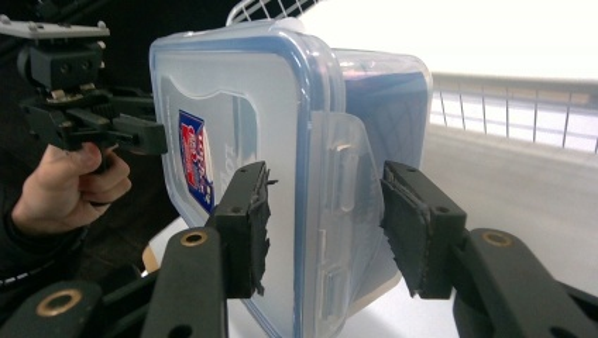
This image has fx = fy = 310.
Q: does the container at pixel [233, 92] exceed 9 centimeters in distance from the camera
(Y/N)
A: Y
Q: Tell me the distance between the surface at [147, 64] and the surface at [529, 154]. No need to be exact.
A: 120 centimeters
Q: What's the camera's distance to the surface at [147, 64]? No need to be exact.
A: 113 centimeters
Q: Which of the two, the surface at [145, 220] or the surface at [460, 223], is further from the camera?
A: The surface at [145, 220]
Q: Estimate depth: the surface at [279, 59]. No need to be exact.
A: 9 centimeters
Q: Estimate depth: the surface at [529, 154]. No need to be exact.
A: 32 centimeters
